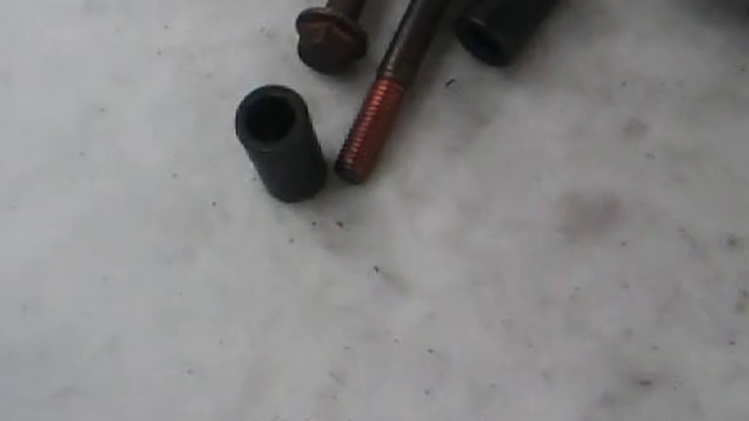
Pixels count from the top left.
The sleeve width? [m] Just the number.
0.017
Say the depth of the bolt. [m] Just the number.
0.216
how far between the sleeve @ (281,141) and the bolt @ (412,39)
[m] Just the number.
0.053
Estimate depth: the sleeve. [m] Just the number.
0.189
